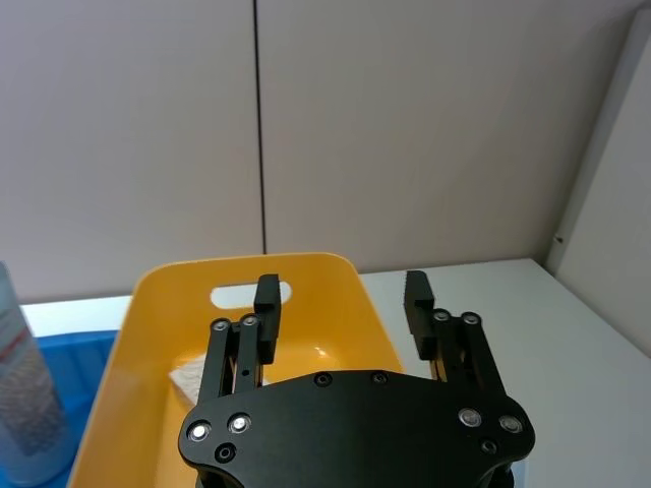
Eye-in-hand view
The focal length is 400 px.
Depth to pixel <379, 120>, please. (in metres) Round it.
0.48 m
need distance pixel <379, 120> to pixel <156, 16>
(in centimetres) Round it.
26 cm
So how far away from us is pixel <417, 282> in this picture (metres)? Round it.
0.17 m
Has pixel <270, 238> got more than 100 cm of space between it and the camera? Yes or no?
No
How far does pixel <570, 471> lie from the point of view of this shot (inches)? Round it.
14 in
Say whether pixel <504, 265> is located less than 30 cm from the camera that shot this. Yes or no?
No
